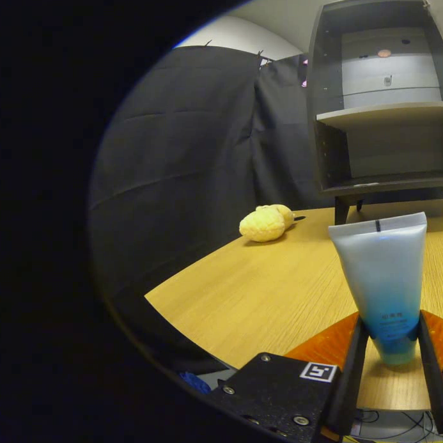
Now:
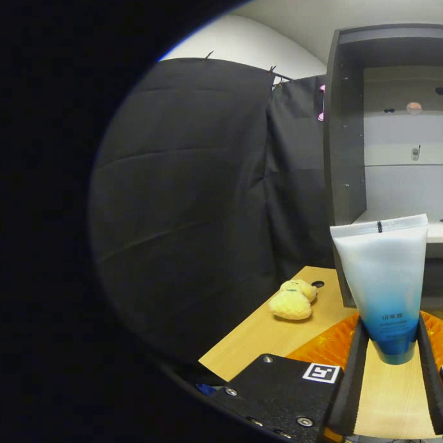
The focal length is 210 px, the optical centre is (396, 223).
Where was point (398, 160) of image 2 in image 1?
[373, 87]
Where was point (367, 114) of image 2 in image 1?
[345, 61]
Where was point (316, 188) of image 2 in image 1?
[299, 138]
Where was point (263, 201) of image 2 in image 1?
[249, 157]
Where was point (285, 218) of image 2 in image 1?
[270, 170]
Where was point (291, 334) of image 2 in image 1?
[257, 252]
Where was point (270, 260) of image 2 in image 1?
hidden
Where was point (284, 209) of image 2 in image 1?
[269, 162]
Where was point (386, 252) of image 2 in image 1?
moved
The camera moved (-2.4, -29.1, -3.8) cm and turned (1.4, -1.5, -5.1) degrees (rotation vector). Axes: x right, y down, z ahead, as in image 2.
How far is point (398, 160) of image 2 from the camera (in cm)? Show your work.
In image 1: (373, 87)
Lens distortion: too large to triangulate
Depth ≈ 62.5 cm
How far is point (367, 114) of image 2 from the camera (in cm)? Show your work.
In image 1: (345, 61)
Lens distortion: too large to triangulate
Depth ≈ 59.2 cm
